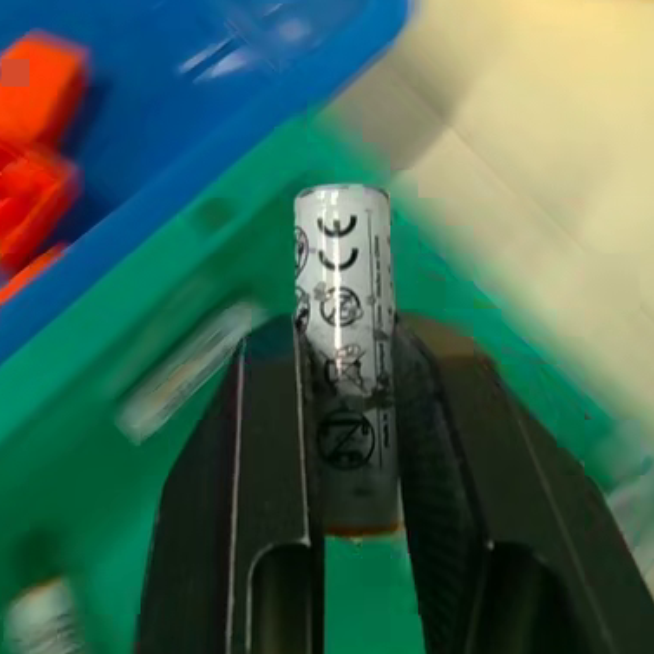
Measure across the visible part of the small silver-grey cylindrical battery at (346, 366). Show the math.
Physical size ≈ 4.7 cm
Edge pixels: (343, 184), (349, 535)
Size in pixels = √((349 − 343)² + (535 − 184)²) = 351 px
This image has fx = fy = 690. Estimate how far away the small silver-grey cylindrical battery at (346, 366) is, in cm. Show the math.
Distance from the camera = focal length × physical size / size in pixels = 690 × 4.7 / 351 = 9.2 cm
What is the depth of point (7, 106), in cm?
20.1
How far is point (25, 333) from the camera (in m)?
0.139
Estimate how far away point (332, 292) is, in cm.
9.3
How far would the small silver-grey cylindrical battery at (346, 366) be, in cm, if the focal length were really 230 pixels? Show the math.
Distance from the camera = focal length × physical size / size in pixels = 230 × 4.7 / 351 = 3.1 cm
